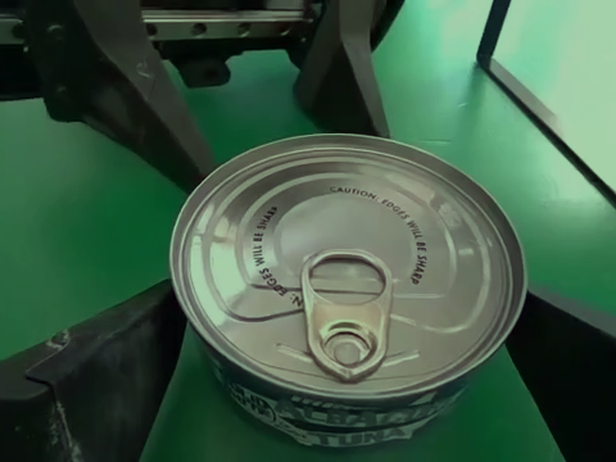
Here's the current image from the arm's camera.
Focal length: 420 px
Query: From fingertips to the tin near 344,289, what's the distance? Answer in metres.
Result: 0.018 meters
